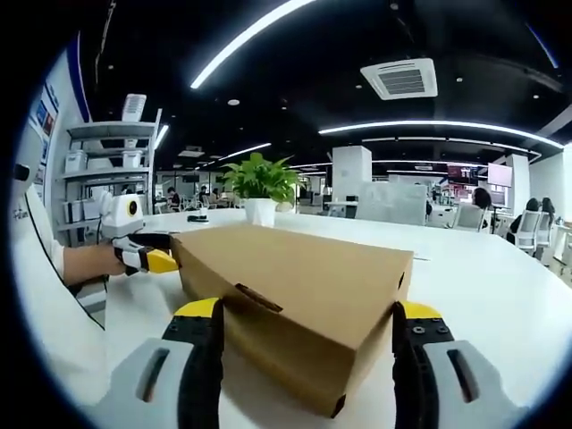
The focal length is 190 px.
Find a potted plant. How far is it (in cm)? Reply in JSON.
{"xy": [261, 182], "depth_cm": 78.0}
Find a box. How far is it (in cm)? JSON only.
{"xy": [308, 299], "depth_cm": 9.9}
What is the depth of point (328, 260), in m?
0.153
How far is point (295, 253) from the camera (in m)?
0.171
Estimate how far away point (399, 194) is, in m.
1.043
